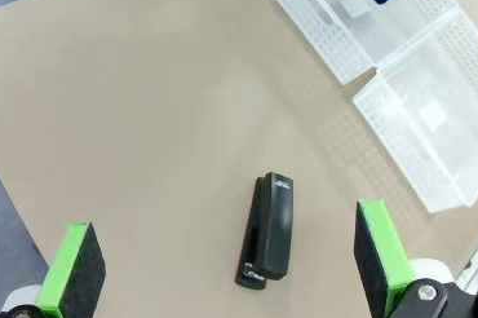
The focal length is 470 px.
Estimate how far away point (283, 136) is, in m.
0.545
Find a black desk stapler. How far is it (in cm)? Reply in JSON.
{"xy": [266, 244], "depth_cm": 42.3}
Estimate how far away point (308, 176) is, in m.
0.531
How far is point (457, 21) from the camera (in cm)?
68.3
